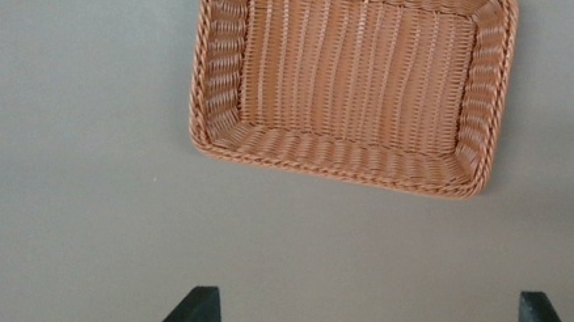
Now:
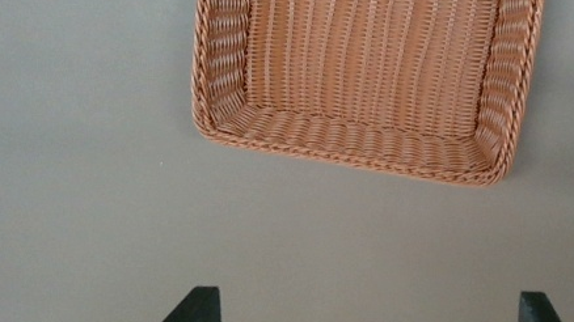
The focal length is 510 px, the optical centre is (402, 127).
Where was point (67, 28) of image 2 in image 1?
[71, 48]
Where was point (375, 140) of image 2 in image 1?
[361, 156]
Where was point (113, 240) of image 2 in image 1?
[105, 253]
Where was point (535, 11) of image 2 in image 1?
[508, 36]
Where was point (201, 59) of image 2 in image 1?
[199, 78]
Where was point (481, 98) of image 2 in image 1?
[460, 118]
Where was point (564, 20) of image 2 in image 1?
[535, 46]
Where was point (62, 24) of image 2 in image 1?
[66, 44]
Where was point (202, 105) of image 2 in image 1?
[199, 121]
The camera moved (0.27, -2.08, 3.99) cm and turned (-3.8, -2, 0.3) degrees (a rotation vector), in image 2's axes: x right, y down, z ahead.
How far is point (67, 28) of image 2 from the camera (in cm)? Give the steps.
Match in image 1: (71, 48)
Lens distortion: small
Corrected for the turn = (71, 48) rotated by (3.8, 2, -0.3) degrees = (91, 17)
Disparity in x = 91 − 67 = 24 px
Pixels from centre = 91 − 402 = -311 px
Depth = (focal length × move right − pixels from centre × move ahead) ÷ disparity = (510 × 0.27 − (-311) × 3.99) ÷ 24 = (137.7 − (-1240.89)) ÷ 24 = 1378.59 ÷ 24 = 57.4 cm
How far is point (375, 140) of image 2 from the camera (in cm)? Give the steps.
Match in image 1: (361, 156)
Lens distortion: small
Corrected for the turn = (361, 156) rotated by (3.8, 2, -0.3) degrees = (379, 122)
Disparity in y = 122 − 140 = -18 px
Pixels from centre = 122 − 127 = -5 px
Depth = (focal length × move down − pixels from centre × move ahead) ÷ disparity = (510 × (-2.08) − (-5) × 3.99) ÷ (-18) = (-1060.8 − (-19.95)) ÷ (-18) = -1040.85 ÷ (-18) = 57.8 cm
